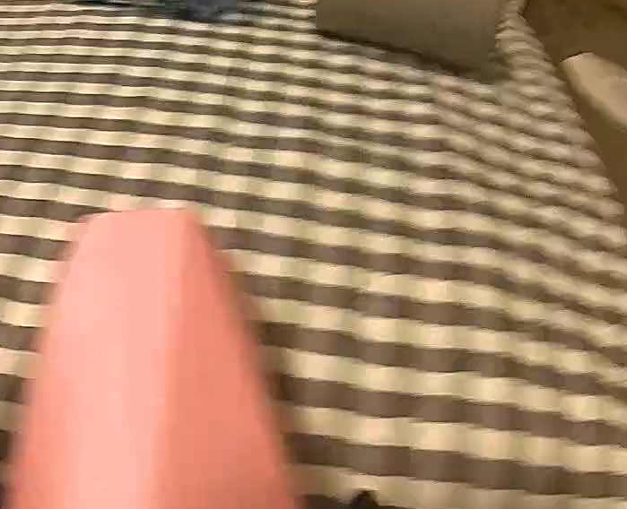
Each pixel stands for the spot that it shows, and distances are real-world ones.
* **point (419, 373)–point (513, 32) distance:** 12 inches
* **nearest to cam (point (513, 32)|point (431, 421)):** point (431, 421)
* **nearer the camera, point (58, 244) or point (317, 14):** point (58, 244)
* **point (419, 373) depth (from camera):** 7 inches
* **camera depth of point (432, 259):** 8 inches
